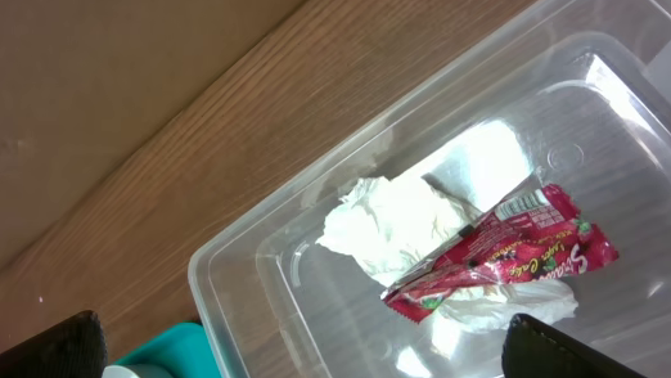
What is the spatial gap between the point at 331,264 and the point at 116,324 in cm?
29.5

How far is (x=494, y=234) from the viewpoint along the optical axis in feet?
0.86

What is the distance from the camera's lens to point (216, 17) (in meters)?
0.35

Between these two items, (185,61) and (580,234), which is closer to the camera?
(580,234)

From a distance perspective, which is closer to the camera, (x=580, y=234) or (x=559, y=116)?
(x=580, y=234)

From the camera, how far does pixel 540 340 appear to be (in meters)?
0.09

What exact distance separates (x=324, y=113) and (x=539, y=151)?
0.17 metres

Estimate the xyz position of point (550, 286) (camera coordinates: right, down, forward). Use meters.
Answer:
(0.134, 0.060, 0.271)

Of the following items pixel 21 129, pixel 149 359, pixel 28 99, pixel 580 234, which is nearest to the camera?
pixel 580 234

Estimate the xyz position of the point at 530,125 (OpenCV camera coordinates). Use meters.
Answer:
(0.135, -0.044, 0.300)

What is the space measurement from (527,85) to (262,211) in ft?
0.66

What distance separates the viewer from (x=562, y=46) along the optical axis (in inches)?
11.18

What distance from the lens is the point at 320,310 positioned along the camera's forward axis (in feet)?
1.18

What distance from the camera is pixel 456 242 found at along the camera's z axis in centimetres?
27.0

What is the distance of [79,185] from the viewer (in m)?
0.48

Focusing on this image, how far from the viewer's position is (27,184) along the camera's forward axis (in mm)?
428

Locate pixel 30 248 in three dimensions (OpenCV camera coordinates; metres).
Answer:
(-0.433, 0.085, 0.556)

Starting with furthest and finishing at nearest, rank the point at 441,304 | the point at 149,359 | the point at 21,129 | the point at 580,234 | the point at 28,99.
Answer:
the point at 149,359 → the point at 21,129 → the point at 28,99 → the point at 441,304 → the point at 580,234

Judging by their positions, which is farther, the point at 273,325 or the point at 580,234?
the point at 273,325

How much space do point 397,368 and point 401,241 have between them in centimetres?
10.8

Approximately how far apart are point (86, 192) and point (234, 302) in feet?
0.85

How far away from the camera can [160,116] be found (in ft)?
1.43

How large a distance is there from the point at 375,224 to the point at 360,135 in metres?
0.08
